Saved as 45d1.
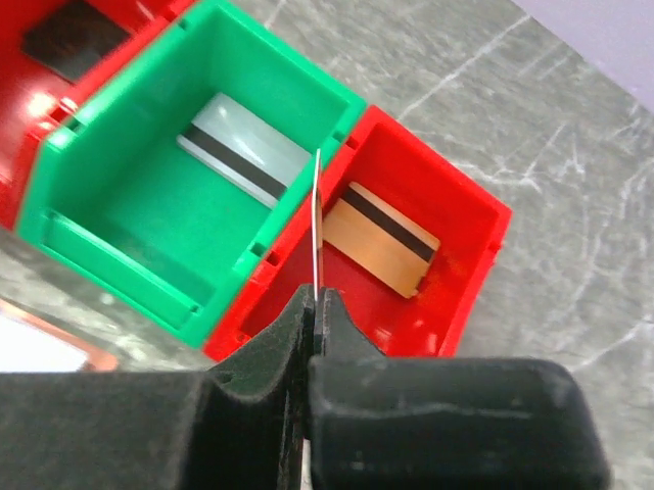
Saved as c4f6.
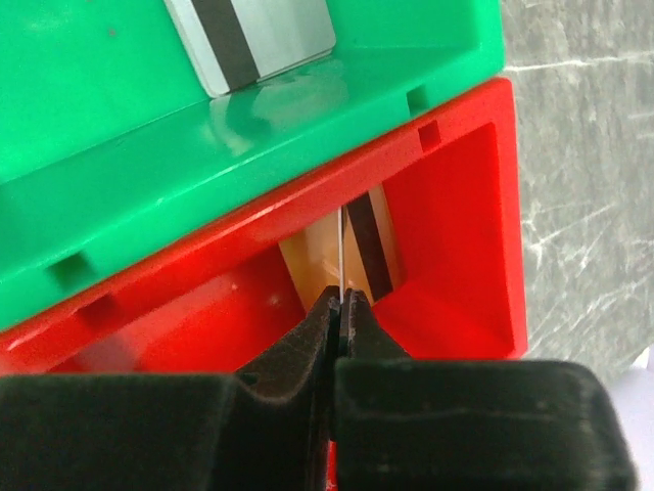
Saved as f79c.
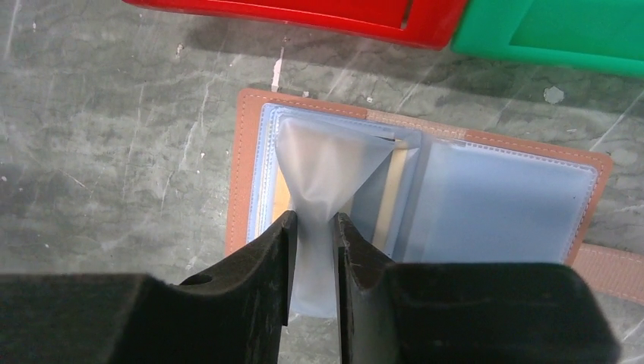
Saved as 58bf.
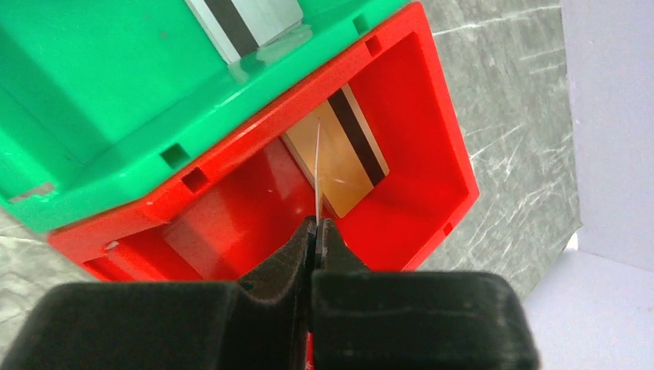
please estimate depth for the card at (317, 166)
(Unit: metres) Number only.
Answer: 0.22
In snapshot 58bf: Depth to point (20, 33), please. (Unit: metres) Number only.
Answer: 0.14
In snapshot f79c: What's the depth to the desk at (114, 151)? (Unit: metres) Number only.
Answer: 0.17
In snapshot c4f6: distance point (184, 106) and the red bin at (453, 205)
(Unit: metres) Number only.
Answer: 0.10
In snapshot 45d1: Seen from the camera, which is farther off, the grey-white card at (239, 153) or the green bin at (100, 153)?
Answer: grey-white card
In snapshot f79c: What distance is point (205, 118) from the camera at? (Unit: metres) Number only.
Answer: 0.16
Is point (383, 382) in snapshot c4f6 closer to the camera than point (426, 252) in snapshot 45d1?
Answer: yep
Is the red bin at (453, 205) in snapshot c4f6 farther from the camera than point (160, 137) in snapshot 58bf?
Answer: yep
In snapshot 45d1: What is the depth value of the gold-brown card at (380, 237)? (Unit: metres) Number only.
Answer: 0.34
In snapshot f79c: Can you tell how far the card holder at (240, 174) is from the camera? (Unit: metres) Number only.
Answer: 0.16
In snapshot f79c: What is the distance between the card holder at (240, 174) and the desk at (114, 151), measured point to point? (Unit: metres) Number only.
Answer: 0.07
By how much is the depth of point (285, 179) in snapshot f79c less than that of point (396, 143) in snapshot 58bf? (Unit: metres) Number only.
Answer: 0.07
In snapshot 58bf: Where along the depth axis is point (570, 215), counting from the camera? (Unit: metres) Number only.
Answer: 0.48
